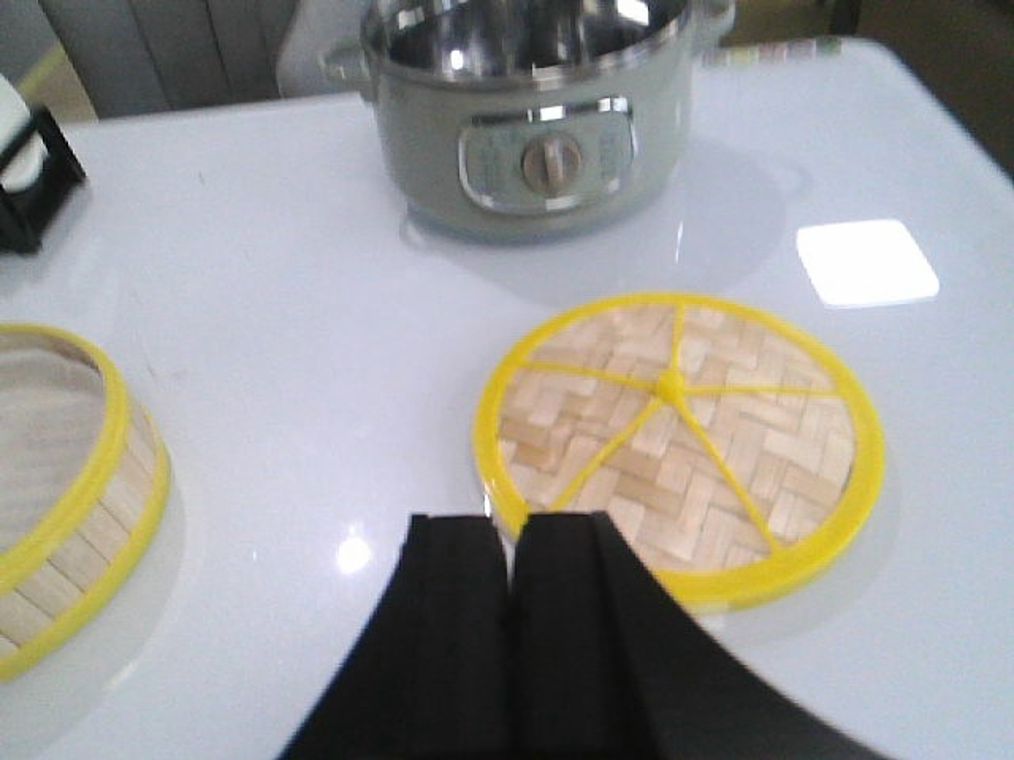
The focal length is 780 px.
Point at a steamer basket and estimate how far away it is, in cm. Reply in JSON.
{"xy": [57, 577], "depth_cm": 38.6}
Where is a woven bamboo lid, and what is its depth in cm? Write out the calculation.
Position in the image: (685, 415)
Edge pixels: (498, 368), (867, 513)
Apparent size = √((867 − 498)² + (513 − 368)²) = 396 px
Physical size ≈ 21.4 cm
Distance from the camera = focal length × physical size / apparent size = 780 × 21.4 / 396 = 42.2 cm
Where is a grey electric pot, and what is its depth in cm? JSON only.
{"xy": [533, 117], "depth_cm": 50.0}
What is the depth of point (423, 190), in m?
0.574
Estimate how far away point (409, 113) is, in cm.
53.3
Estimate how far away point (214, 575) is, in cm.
42.1
